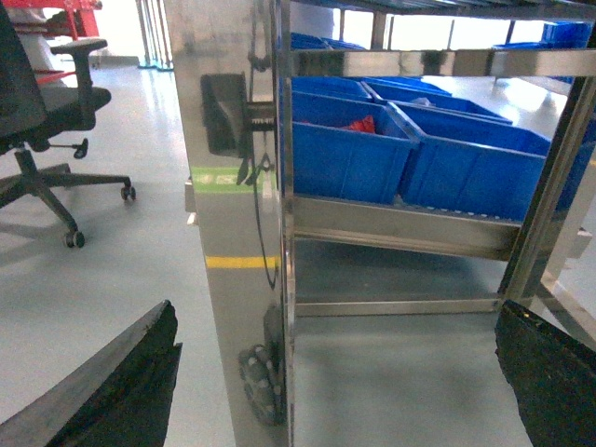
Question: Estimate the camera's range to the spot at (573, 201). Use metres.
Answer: 0.735

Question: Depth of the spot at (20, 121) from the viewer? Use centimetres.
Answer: 109.2

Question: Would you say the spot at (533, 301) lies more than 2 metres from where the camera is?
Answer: no

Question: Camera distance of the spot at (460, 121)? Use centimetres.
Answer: 113.9

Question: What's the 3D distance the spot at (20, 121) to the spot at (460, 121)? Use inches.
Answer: 51.4

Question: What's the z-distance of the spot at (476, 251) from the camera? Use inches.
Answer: 36.9

